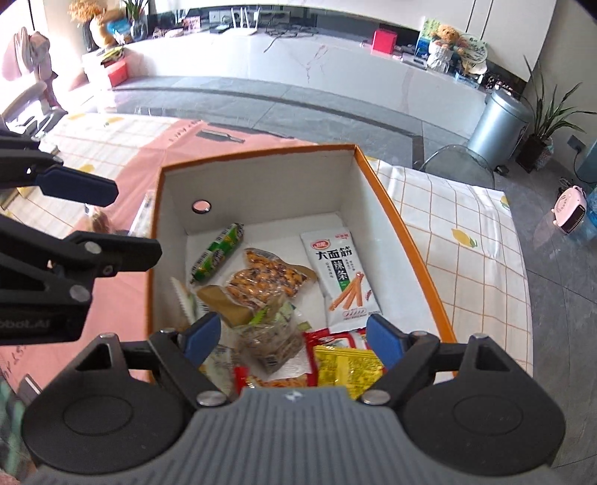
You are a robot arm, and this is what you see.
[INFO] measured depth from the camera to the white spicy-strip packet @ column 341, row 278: 32.2 centimeters
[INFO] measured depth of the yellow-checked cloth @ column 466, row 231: 39.2 centimeters
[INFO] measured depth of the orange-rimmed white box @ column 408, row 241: 22.8 centimeters
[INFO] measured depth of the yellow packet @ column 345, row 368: 23.1 centimeters
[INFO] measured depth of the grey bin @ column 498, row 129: 102.5 centimeters
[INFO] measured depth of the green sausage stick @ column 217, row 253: 31.4 centimeters
